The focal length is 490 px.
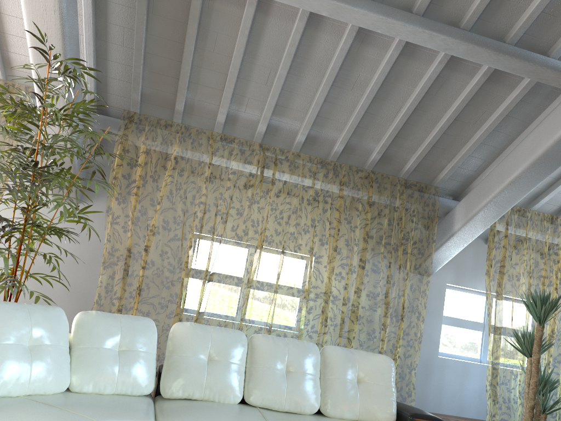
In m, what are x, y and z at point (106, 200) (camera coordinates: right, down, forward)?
(-1.97, -0.11, 5.48)

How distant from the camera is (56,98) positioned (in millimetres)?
4137

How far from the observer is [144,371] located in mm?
2678

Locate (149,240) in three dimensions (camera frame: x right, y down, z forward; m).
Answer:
(-4.22, 0.98, 15.61)

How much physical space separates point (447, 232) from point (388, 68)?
7.12ft

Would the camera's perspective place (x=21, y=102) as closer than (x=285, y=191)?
Yes

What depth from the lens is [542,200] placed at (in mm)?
5682

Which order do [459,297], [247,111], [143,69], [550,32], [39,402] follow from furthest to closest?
[459,297] → [247,111] → [143,69] → [550,32] → [39,402]

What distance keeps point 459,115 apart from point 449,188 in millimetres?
1165

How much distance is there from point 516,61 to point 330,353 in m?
2.79

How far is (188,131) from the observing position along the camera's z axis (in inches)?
441

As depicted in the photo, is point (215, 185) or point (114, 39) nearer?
point (114, 39)

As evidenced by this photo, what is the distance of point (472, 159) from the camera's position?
528 cm

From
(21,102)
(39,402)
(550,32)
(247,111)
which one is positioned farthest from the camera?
(247,111)

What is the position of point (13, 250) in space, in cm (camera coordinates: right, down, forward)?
(-285, 42, 520)

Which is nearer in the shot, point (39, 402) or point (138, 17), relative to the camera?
point (39, 402)

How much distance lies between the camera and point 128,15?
4105 millimetres

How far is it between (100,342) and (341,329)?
38.1 feet

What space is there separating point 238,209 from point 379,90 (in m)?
6.78

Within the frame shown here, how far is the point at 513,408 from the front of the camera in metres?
10.1

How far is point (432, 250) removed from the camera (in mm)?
10696

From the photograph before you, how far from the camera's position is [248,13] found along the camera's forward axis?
3958 mm

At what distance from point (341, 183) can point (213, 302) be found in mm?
7573
